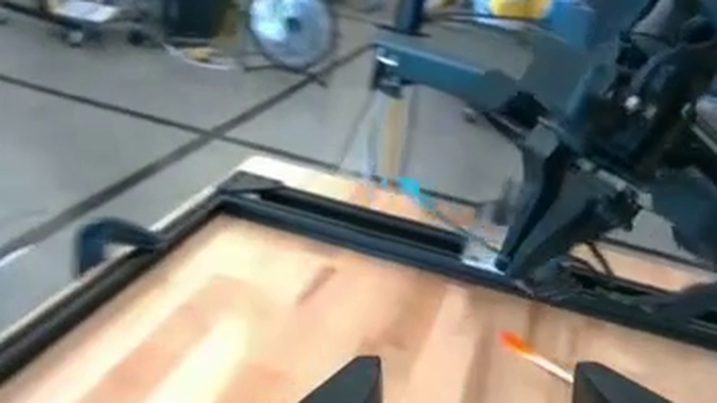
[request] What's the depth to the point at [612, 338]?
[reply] About 68.2 cm.
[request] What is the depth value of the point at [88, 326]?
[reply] About 56.6 cm.
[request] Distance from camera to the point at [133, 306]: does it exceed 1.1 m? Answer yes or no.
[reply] No.
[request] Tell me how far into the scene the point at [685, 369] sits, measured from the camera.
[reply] About 65.0 cm.
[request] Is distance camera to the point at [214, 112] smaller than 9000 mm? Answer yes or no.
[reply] Yes.
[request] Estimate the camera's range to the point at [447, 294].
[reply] About 71.6 cm.
